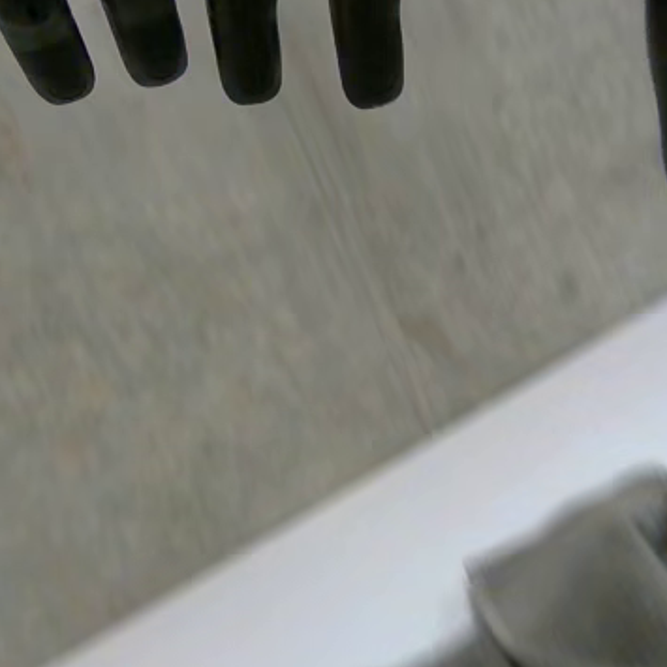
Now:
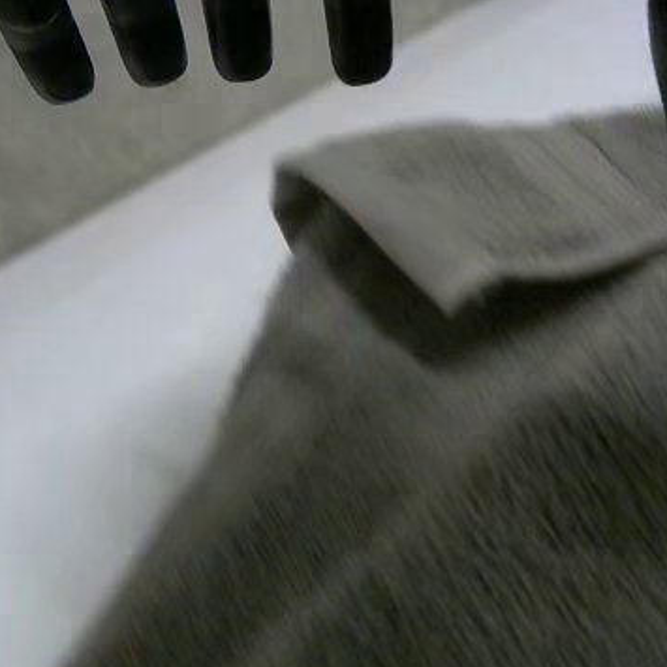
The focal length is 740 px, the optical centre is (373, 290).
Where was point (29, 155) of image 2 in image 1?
[468, 349]
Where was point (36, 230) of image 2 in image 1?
[469, 405]
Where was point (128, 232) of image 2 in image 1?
[554, 418]
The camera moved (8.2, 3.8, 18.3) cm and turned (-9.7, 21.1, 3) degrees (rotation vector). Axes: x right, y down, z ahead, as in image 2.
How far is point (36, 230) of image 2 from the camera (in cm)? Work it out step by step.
In image 1: (469, 405)
Lens distortion: small
With the camera's turn undone = (469, 405) rotated by (9.7, -21.1, -3) degrees = (195, 281)
Shift in x = 195 − 36 = 159 px
Pixels from centre = 195 − 373 = -178 px
Depth = (focal length × move right − pixels from centre × move ahead) / shift = (740 × 8.2 − (-178) × 18.3) / 159 = (6068 − (-3257.4)) / 159 = 9325.4 / 159 = 58.7 cm
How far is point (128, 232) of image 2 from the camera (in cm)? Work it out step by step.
In image 1: (554, 418)
Lens distortion: small
With the camera's turn undone = (554, 418) rotated by (9.7, -21.1, -3) degrees = (279, 287)
Shift in x = 279 − 128 = 151 px
Pixels from centre = 279 − 373 = -94 px
Depth = (focal length × move right − pixels from centre × move ahead) / shift = (740 × 8.2 − (-94) × 18.3) / 151 = (6068 − (-1720.2)) / 151 = 7788.2 / 151 = 51.6 cm
